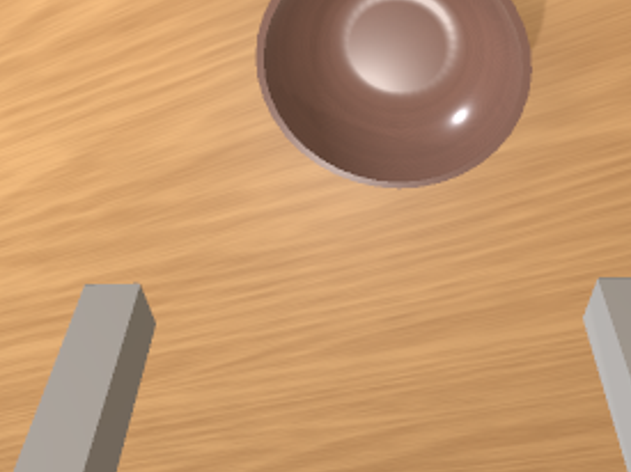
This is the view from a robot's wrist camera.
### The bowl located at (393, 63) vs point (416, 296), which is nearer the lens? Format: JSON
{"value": "bowl located at (393, 63)"}

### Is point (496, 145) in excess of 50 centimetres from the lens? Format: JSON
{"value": false}

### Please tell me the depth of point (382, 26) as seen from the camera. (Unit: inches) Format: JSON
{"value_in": 9}

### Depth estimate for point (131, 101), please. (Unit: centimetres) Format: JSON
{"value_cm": 29}

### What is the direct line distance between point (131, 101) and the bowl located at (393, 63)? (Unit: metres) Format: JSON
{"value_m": 0.12}

